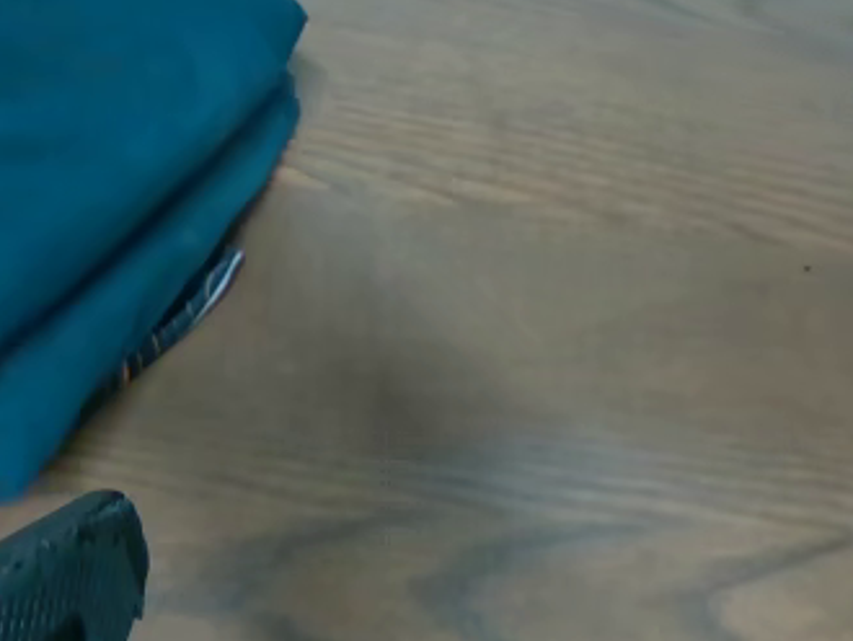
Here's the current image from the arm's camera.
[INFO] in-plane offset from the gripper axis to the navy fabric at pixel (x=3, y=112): left: 214 mm; down: 30 mm
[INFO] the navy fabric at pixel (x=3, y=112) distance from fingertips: 329 mm
